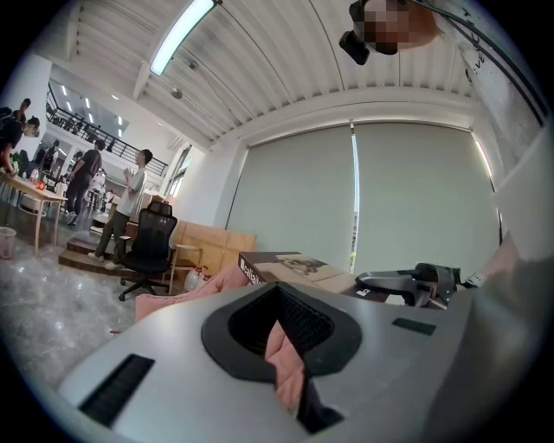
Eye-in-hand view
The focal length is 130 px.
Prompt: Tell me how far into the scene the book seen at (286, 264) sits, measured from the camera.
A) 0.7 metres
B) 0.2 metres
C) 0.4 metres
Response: B

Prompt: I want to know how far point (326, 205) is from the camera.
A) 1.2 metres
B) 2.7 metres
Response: A

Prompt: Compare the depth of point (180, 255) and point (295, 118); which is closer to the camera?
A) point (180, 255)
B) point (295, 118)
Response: B

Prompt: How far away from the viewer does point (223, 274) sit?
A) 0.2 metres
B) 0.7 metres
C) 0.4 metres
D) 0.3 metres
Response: B

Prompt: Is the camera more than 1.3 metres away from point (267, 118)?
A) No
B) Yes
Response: B

